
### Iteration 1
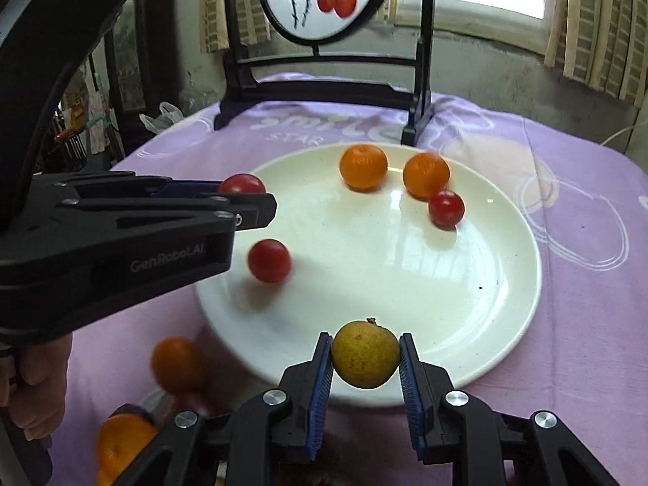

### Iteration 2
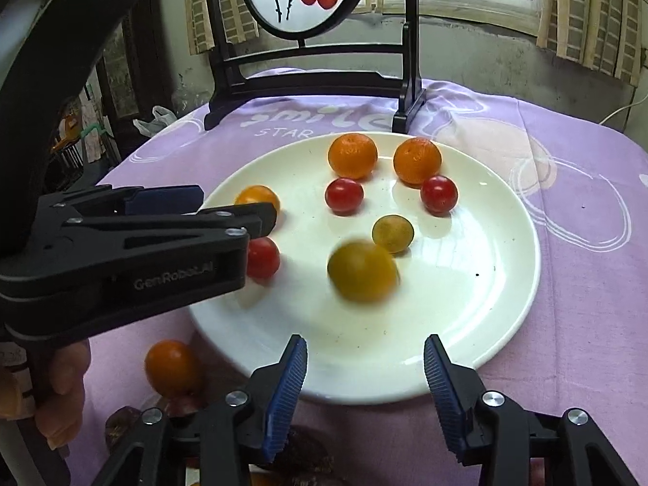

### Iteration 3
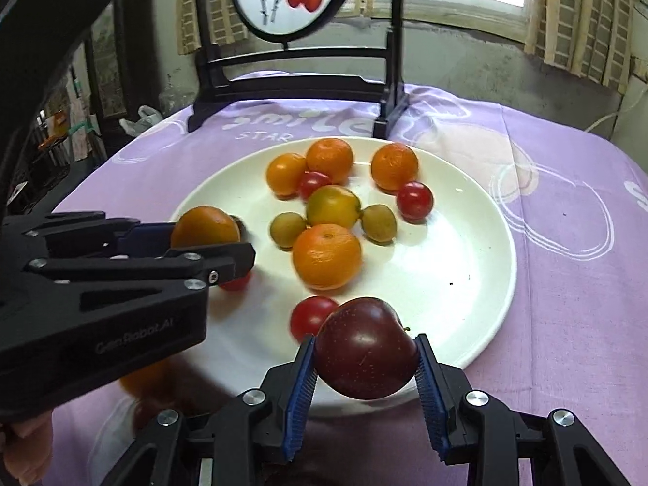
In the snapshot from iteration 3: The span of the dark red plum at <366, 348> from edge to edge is 3.5 centimetres.
